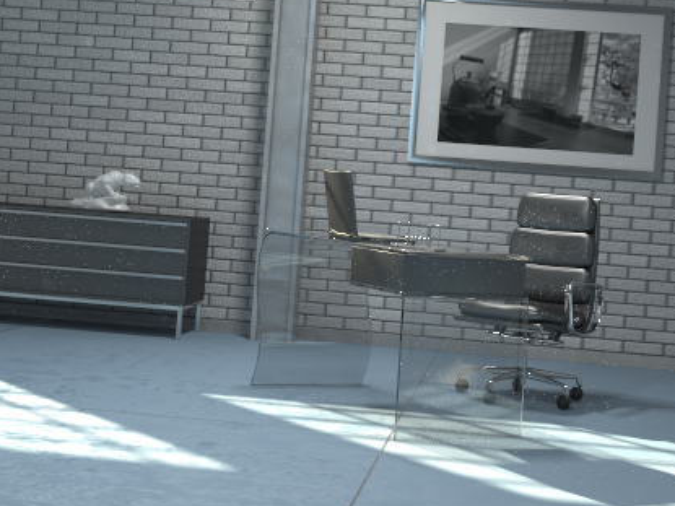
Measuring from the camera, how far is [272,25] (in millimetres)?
8625

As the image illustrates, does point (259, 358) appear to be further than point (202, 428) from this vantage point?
Yes

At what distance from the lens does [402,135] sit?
8.56 metres

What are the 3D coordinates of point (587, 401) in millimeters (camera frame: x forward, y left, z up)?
(6924, -1198, -704)

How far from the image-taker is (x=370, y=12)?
8549 millimetres

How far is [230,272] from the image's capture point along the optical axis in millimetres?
8726

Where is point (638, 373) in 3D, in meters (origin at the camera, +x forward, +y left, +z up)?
(8.16, -1.70, -0.68)

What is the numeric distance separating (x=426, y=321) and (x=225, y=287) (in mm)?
3346

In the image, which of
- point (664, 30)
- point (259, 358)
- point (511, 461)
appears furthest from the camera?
point (664, 30)

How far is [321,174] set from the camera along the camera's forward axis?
28.3ft

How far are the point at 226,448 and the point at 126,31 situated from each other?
4.22 m

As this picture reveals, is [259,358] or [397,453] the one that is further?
[259,358]

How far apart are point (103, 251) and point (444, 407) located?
3258 mm

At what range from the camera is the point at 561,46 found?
27.5 feet

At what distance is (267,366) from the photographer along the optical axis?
6.66 m

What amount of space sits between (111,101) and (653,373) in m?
3.59

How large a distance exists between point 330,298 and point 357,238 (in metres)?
0.84

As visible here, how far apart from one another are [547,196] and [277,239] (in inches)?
53.3

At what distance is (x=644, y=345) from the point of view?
331 inches

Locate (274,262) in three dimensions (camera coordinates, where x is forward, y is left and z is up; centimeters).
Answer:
(670, 29, -4)

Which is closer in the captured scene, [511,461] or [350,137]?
[511,461]

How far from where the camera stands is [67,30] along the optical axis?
8791mm

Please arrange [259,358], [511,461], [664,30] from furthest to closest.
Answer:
[664,30], [259,358], [511,461]
